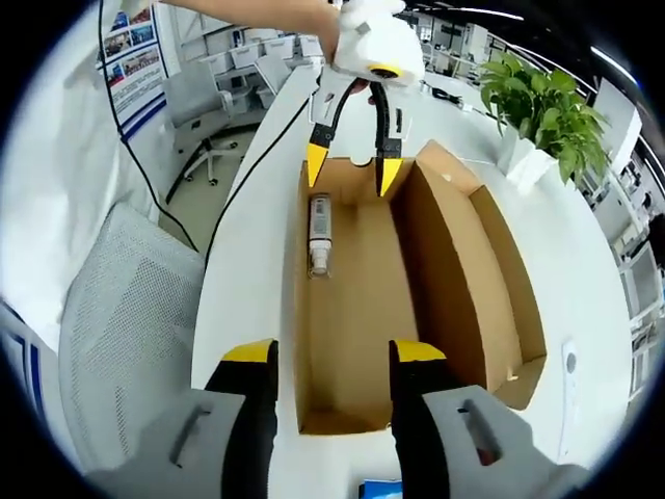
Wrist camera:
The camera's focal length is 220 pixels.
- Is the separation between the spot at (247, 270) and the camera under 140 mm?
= No
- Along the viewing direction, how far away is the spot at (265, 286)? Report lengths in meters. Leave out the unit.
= 0.272
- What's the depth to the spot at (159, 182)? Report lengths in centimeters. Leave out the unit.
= 141.2
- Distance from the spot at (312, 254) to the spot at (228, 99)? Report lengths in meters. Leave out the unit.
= 1.712
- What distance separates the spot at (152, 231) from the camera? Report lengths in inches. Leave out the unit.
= 8.4
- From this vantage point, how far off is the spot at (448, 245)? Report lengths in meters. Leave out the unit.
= 0.203
